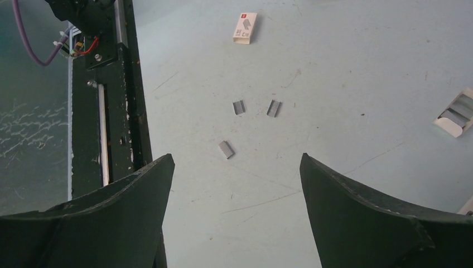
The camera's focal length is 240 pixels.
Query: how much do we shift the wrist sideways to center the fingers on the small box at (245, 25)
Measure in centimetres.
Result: It's 1.5 cm to the right.
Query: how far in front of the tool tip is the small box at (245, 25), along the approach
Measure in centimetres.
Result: 32.3 cm ahead.
